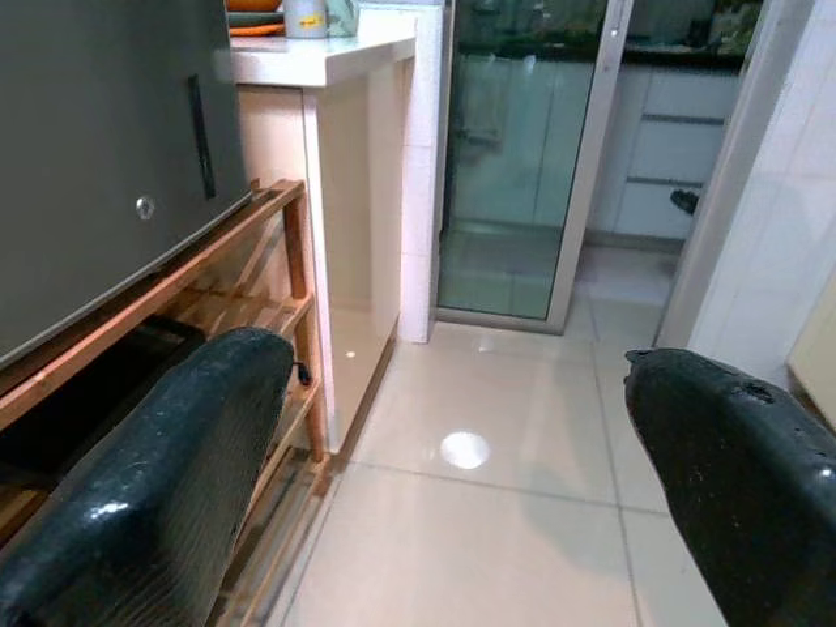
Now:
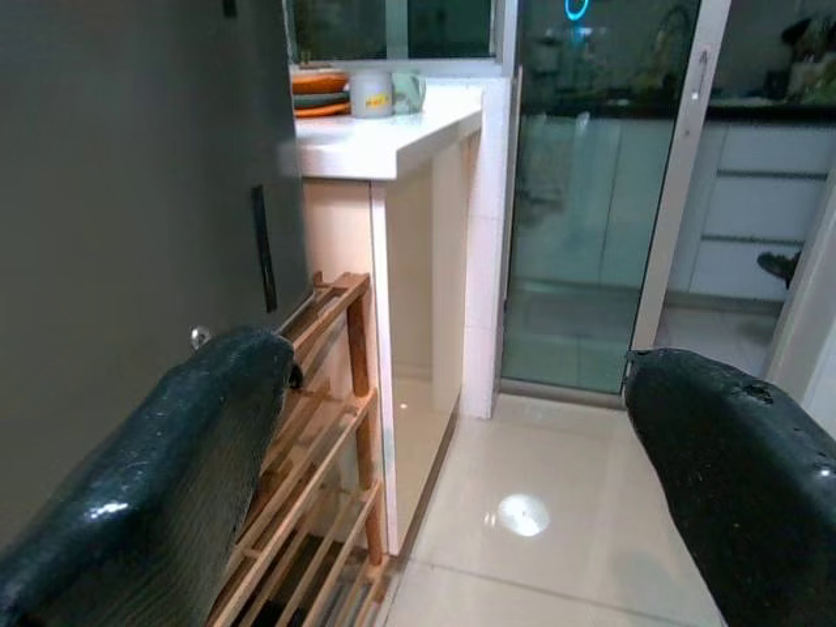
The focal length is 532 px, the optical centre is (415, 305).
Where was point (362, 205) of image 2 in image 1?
[295, 113]
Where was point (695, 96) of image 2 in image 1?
[614, 33]
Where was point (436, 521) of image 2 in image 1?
[375, 431]
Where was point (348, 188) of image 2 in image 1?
[280, 96]
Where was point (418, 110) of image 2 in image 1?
[353, 34]
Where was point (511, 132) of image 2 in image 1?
[444, 62]
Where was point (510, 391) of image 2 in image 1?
[446, 319]
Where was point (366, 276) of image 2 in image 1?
[300, 181]
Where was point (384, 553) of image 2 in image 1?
[325, 451]
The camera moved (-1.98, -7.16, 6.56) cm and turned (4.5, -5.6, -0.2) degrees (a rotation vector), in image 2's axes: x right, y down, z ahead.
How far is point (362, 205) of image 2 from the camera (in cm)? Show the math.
Match in image 1: (295, 113)
Lens distortion: small
Without the rotation = (295, 113) rotated by (-4.5, 5.6, 0.2) degrees = (351, 161)
Disparity in y = 161 − 205 = -44 px
Pixels from centre = 161 − 305 = -144 px
Depth = (focal length × move down − pixels from centre × move ahead) ÷ disparity = (532 × (-7.16) − (-144) × 6.56) ÷ (-44) = (-3809.12 − (-944.64)) ÷ (-44) = -2864.48 ÷ (-44) = 65.1 cm
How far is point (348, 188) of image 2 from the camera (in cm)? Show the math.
Match in image 1: (280, 96)
Lens distortion: small
Without the rotation = (280, 96) rotated by (-4.5, 5.6, 0.2) degrees = (338, 146)
Disparity in y = 146 − 188 = -42 px
Pixels from centre = 146 − 305 = -159 px
Depth = (focal length × move down − pixels from centre × move ahead) ÷ disparity = (532 × (-7.16) − (-159) × 6.56) ÷ (-42) = (-3809.12 − (-1043.04)) ÷ (-42) = -2766.08 ÷ (-42) = 65.9 cm
